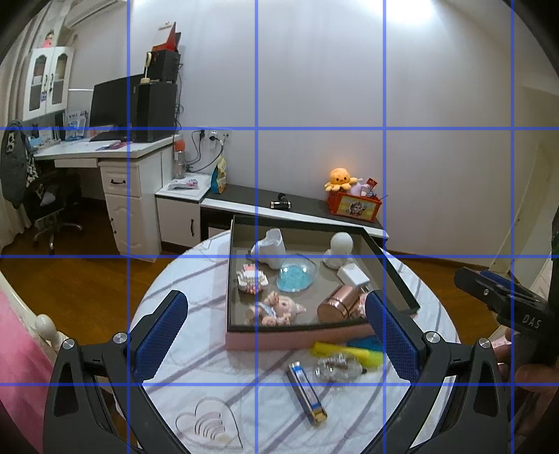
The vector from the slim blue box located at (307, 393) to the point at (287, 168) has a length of 136.5 centimetres.
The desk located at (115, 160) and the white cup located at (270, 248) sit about 105.2 centimetres from each other.
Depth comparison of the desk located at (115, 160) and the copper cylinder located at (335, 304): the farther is the desk.
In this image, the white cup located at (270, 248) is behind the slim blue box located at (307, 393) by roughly 15.7 centimetres.
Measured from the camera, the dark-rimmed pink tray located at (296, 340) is 23.1 centimetres away.
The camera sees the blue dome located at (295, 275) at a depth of 35.5 centimetres.
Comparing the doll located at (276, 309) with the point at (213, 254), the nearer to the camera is the doll located at (276, 309).
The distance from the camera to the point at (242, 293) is 30.7 centimetres.
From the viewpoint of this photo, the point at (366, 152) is 132.1 centimetres away.
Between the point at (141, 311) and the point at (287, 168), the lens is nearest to the point at (141, 311).
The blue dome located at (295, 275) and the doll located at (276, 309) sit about 11.1 centimetres from each other.
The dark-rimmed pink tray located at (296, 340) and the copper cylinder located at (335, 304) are 7.1 centimetres apart.
